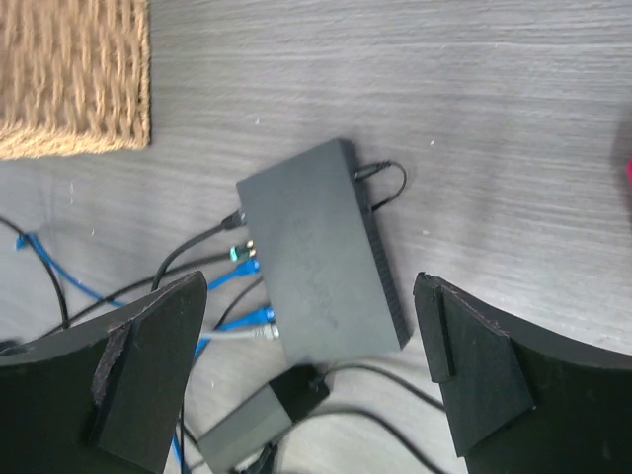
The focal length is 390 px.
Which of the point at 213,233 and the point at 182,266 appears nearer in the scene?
the point at 213,233

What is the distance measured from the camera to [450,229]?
0.896 feet

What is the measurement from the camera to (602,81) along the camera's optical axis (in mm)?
226

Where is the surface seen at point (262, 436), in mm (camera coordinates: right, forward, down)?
(-42, 293, 153)

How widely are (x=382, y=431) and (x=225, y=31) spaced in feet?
1.226

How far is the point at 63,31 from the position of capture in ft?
1.060

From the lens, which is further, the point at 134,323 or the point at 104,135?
the point at 104,135

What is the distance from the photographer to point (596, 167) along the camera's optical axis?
0.230 metres

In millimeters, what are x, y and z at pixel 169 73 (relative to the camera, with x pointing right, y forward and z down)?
(-150, 389, -165)

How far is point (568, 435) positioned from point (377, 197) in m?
0.242

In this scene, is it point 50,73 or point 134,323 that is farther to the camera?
point 50,73

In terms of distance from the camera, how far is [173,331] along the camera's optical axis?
11.6 cm

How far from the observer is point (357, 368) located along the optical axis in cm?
31.5

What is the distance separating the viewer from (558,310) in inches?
9.68

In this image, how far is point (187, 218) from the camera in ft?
1.290

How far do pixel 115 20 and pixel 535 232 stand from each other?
40.6 centimetres

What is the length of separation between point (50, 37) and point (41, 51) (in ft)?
0.053

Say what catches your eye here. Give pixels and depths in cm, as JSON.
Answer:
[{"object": "switch", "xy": [316, 247], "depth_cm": 29.6}, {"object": "narrower adapter brick", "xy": [252, 420], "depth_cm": 29.7}]
